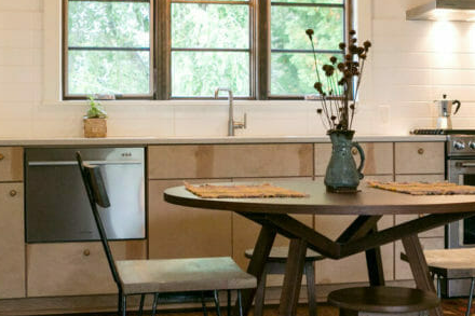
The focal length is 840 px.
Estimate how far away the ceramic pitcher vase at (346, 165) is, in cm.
285.4
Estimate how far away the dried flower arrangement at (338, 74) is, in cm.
270.7
